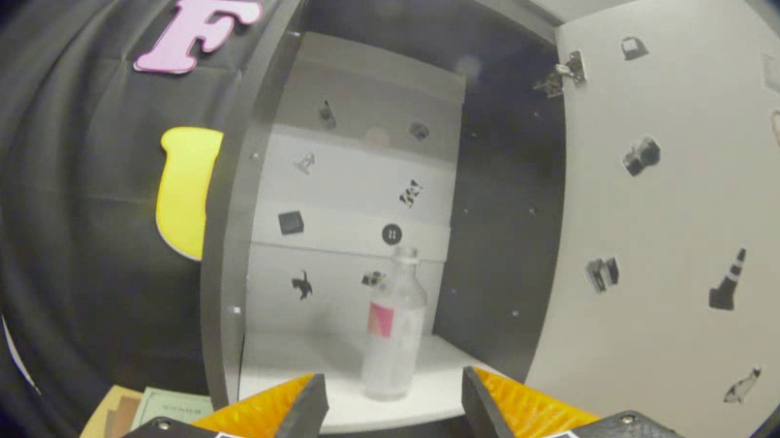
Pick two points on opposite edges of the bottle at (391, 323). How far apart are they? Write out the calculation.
Real size: about 6.1 cm
Opposite edges: (369, 321), (424, 328)
Size in the image = sqrt((424 - 369)^2 + (328 - 321)^2) = 55 px
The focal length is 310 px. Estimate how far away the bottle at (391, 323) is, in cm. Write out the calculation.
Depth = focal length * real size / size in the image = 310 * 6.1 / 55 = 34.4 cm
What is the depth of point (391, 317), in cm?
31.2
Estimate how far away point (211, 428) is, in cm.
7.7
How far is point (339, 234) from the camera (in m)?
0.529
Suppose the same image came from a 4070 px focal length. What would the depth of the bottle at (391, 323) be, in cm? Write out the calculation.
Depth = focal length * real size / size in the image = 4070 * 6.1 / 55 = 451.4 cm
